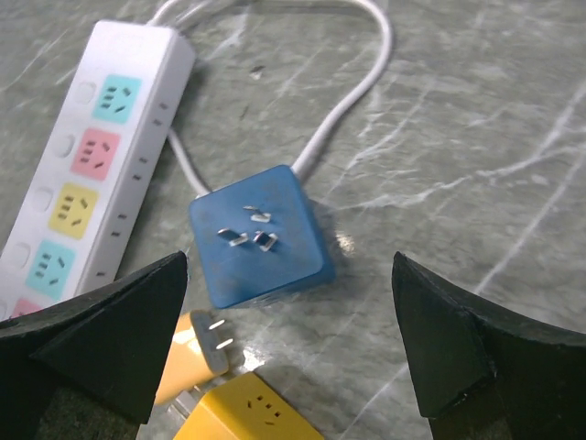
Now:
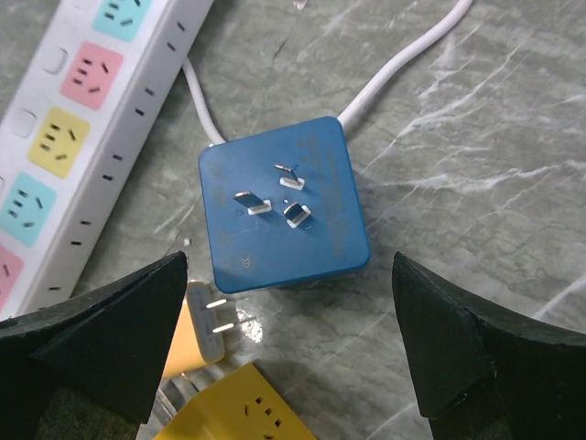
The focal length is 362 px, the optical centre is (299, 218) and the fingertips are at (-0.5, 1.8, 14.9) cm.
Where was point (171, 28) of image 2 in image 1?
[156, 108]
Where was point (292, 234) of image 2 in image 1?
[265, 256]
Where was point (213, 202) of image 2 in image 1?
[203, 240]
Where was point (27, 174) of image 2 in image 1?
[49, 240]
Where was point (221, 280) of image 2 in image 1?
[215, 300]
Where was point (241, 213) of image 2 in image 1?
[224, 245]
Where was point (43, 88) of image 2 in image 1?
[56, 169]
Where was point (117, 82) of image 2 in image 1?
[117, 157]
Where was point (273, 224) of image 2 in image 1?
[250, 250]
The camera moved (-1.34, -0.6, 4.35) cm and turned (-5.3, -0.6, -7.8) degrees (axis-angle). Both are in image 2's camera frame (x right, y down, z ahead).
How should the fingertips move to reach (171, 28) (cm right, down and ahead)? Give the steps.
Match in image 1: (156, 108)
Lens distortion: small
With the camera's turn undone = (156, 108) rotated by (5.3, 0.6, 7.8) degrees = (174, 52)
Parallax in y = 52 − 28 = 24 px
Pixels from centre = 52 − 218 = -166 px
Depth = (focal length × move down − pixels from centre × move ahead) ÷ parallax = (362 × (-0.6) − (-166) × 4.35) ÷ 24 = (-217.2 − (-722.1)) ÷ 24 = 504.9 ÷ 24 = 21.0 cm
Right of the camera = (x − centre x) × depth ÷ focal length = (171 − 299) × 21.0 ÷ 362 = -7.4 cm
Down from the camera = (y − centre y) × depth ÷ focal length = (28 − 218) × 21.0 ÷ 362 = -11.0 cm
From the fingertips = (right, down, depth) − fingertips = (-7.4, -11.0, 21.0) − (-0.5, 1.8, 14.9) = (-6.9, -12.8, 6.1) cm
Between the fingers? no
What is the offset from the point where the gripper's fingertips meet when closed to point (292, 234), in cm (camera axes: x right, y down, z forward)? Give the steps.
Match in image 1: (265, 256)
Lens distortion: small
With the camera's turn undone = (265, 256) rotated by (5.3, 0.6, 7.8) degrees = (266, 218)
Parallax in x = 266 − 292 = -26 px
Pixels from centre = 266 − 299 = -33 px
Depth = (focal length × move right − pixels from centre × move ahead) ÷ parallax = (362 × (-1.34) − (-33) × 4.35) ÷ (-26) = (-485.08 − (-143.55)) ÷ (-26) = -341.53 ÷ (-26) = 13.1 cm
Right of the camera = (x − centre x) × depth ÷ focal length = (292 − 299) × 13.1 ÷ 362 = -0.3 cm
Down from the camera = (y − centre y) × depth ÷ focal length = (234 − 218) × 13.1 ÷ 362 = 0.6 cm
From the fingertips = (right, down, depth) − fingertips = (-0.3, 0.6, 13.1) − (-0.5, 1.8, 14.9) = (0.2, -1.2, -1.8) cm
Between the fingers? no
